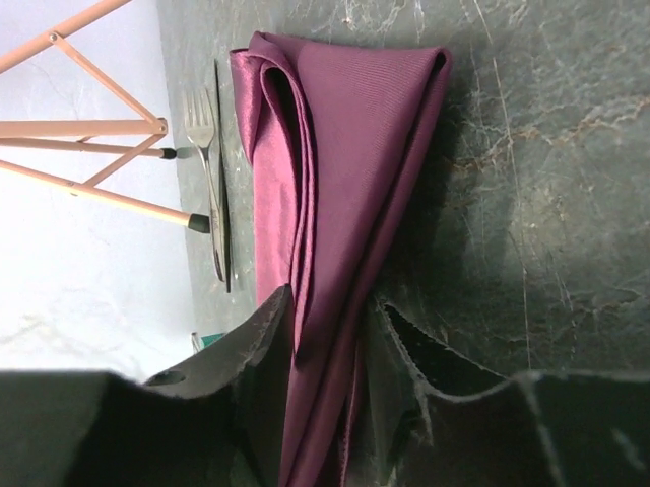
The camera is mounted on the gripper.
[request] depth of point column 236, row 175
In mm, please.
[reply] approximately 366 millimeters
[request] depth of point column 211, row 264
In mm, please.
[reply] approximately 535 millimeters
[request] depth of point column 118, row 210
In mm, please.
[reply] approximately 796 millimeters
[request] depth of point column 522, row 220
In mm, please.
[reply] approximately 104 millimeters
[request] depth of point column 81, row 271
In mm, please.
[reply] approximately 784 millimeters
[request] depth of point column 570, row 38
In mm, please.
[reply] approximately 87 millimeters
